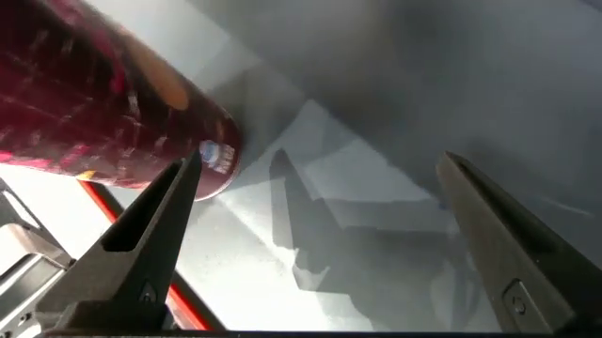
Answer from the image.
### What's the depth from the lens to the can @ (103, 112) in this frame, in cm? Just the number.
9.4

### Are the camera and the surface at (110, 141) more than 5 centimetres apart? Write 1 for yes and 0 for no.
1

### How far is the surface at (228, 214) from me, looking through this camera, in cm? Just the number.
20.5

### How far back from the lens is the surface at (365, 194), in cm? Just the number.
19.2

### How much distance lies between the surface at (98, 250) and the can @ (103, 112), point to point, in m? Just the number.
0.044

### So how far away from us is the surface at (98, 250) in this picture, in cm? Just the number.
7.3

